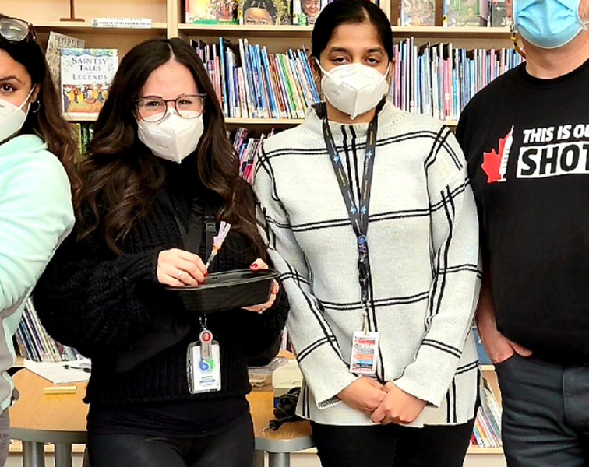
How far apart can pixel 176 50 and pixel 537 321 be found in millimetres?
971

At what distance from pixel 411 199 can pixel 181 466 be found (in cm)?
76

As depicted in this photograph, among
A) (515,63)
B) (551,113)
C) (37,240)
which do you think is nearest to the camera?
(37,240)

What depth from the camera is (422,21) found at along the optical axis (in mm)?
3403

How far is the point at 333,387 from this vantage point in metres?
1.72

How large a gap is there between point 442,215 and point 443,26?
183cm

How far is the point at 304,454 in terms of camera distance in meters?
3.58

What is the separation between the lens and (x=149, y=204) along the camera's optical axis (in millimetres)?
1608

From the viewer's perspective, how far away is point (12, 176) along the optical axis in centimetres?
139

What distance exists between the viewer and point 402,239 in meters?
1.75

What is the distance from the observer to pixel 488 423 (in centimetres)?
354

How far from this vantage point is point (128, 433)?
150 cm

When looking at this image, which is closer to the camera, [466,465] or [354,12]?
[354,12]

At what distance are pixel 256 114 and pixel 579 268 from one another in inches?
79.4

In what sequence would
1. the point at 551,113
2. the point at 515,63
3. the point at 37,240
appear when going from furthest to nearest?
1. the point at 515,63
2. the point at 551,113
3. the point at 37,240

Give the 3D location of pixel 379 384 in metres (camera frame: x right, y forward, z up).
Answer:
(0.19, 1.75, -0.34)

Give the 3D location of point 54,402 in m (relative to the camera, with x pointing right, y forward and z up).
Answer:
(-0.64, 2.08, -0.45)

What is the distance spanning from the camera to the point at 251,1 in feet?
10.9

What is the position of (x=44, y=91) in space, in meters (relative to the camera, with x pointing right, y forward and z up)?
(-0.51, 1.54, 0.29)

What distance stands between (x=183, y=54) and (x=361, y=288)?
664 mm

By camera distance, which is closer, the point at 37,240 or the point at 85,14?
the point at 37,240

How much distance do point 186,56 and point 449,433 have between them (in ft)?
3.38

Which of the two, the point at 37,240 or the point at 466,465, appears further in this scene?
the point at 466,465
